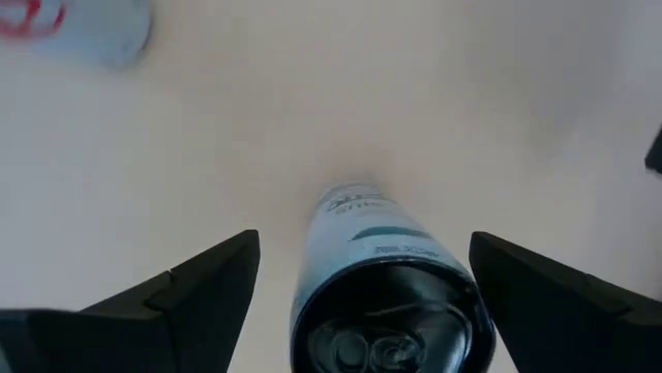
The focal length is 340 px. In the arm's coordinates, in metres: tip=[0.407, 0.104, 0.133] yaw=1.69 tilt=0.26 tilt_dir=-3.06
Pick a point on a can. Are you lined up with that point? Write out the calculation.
Can: pixel (389, 315)
Going straight down, the gripper lands at: (348, 197)
Offset right in the image ≈ 0.005 m
Offset up in the image ≈ -0.016 m
Image right, in the arm's axes = (cos(yaw), sin(yaw)) = (cos(1.69), sin(1.69)) = (-0.119, 0.993)
Image up, in the arm's axes = (-sin(yaw), cos(yaw)) = (-0.993, -0.119)
Move = offset right × image right + offset up × image up = 0.005 × (-0.119, 0.993) + (-0.016) × (-0.993, -0.119) = (0.015, 0.007) m
Goal = tip + move = (0.407, 0.104) + (0.015, 0.007) = (0.422, 0.111) m
Distance to move = √(0.015² + 0.007²) = 0.017 m
Lined up (within 0.02 m)? 0.017 < 0.02, so yes
